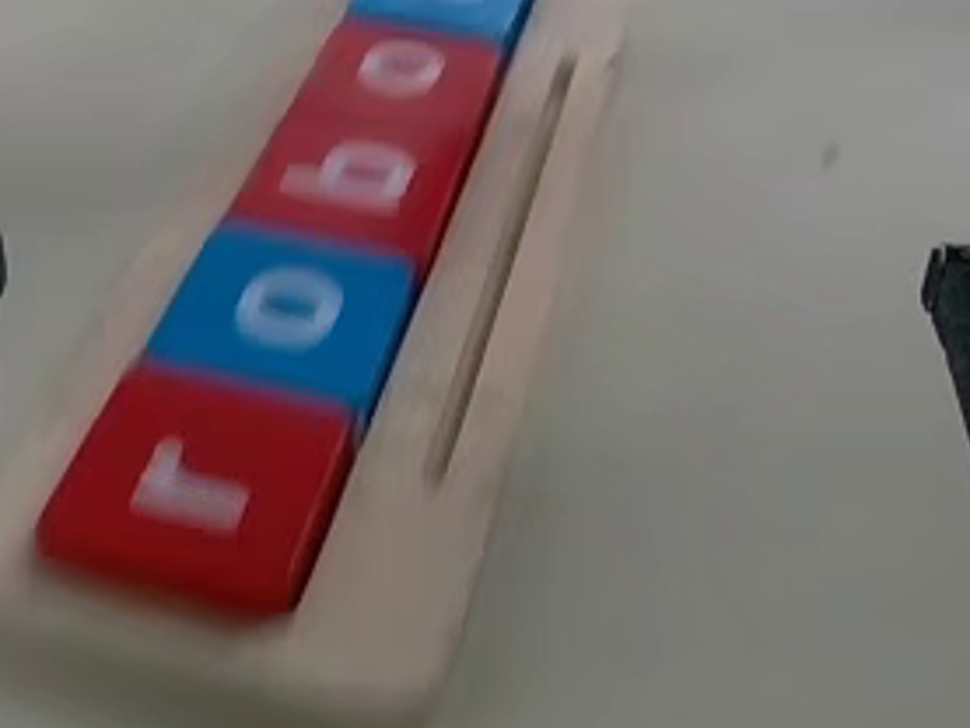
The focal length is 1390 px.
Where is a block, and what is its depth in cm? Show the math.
Pixel: (197, 491)
Edges: (74, 455), (327, 524)
Apparent span = √((327 − 74)² + (524 − 455)²) = 262 px
Real span ≈ 3.4 cm
Depth = focal length × real span / apparent span = 1390 × 3.4 / 262 = 18.0 cm
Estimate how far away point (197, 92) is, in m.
0.28
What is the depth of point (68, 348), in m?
0.21
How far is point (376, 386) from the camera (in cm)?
19.1
